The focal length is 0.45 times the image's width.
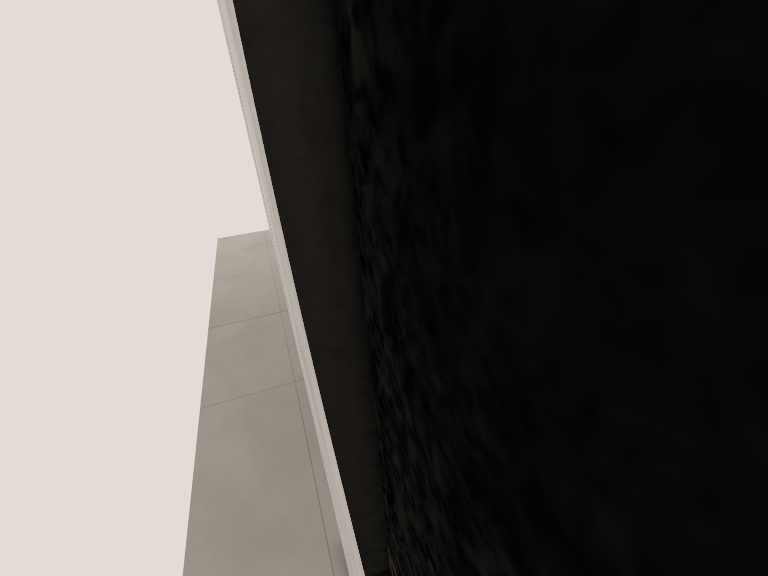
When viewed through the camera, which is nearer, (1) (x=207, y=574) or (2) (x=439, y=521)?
(2) (x=439, y=521)

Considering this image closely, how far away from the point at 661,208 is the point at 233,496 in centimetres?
142.5

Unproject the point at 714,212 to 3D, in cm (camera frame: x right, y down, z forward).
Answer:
(8.7, -2.0, 9.4)

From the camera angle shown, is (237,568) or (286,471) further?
(286,471)

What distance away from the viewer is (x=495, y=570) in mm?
287

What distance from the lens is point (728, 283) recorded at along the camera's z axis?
9.5cm

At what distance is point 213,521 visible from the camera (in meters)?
1.129

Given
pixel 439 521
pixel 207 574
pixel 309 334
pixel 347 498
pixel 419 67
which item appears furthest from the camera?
pixel 207 574

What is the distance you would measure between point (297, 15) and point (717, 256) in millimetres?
401

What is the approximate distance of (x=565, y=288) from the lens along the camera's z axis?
150 millimetres

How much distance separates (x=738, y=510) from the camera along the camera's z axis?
0.105m

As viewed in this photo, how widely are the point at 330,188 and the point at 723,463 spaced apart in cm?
41.2

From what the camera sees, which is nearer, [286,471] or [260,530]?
[260,530]

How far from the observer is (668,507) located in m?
0.126

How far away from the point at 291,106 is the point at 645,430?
40.4 cm

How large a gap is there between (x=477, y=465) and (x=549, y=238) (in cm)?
19.9

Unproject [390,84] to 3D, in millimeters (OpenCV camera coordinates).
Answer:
(5, -155, 273)

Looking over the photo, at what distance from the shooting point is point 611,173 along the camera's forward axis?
0.119 m

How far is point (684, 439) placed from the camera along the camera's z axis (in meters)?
0.115

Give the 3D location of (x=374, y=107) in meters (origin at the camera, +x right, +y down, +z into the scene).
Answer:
(-0.008, -0.159, 0.317)

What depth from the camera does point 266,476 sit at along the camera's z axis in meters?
1.247

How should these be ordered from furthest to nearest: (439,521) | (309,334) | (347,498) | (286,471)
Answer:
(286,471)
(347,498)
(309,334)
(439,521)

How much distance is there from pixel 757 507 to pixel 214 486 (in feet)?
4.768
